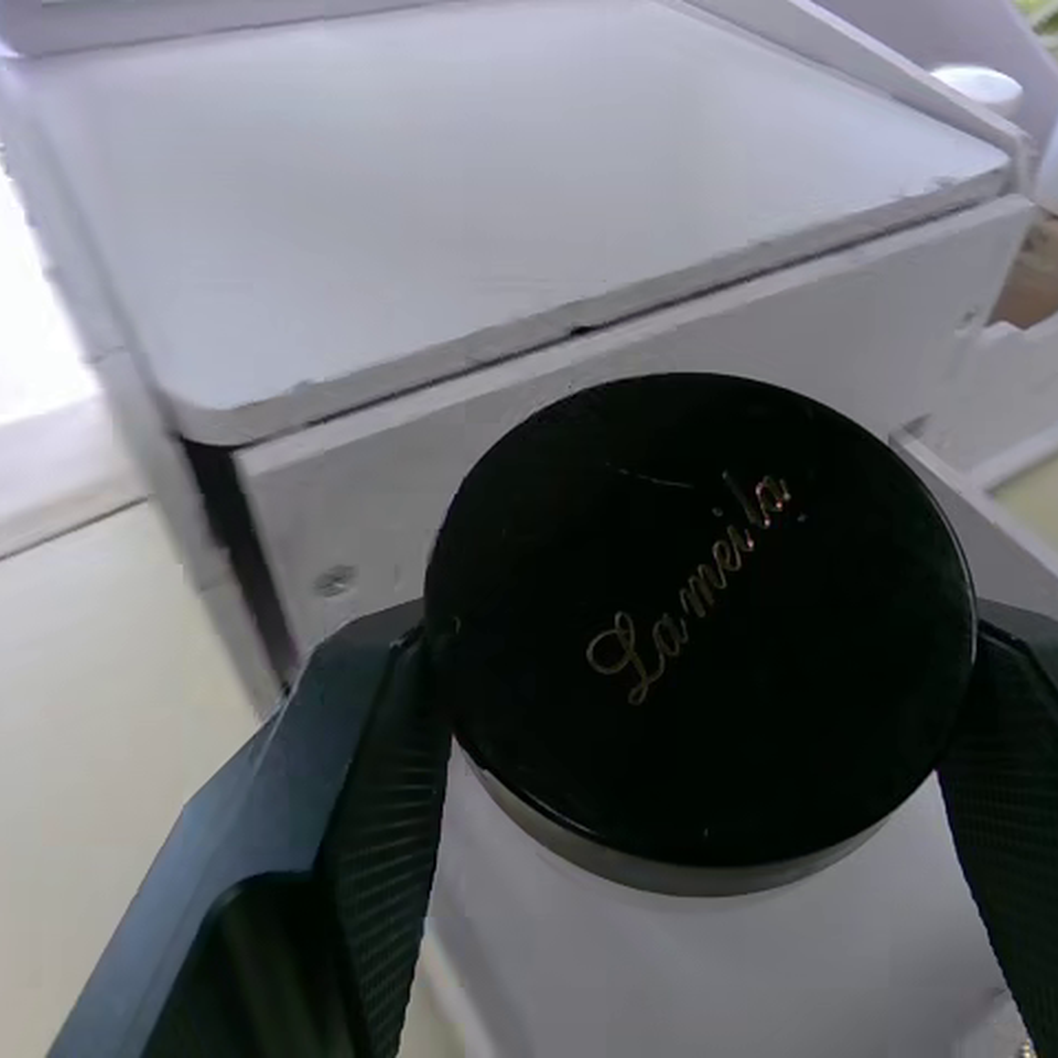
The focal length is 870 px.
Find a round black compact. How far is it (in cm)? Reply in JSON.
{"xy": [702, 622], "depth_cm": 7.9}
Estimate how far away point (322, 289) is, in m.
0.114
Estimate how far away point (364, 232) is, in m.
0.126
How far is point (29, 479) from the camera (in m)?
0.260
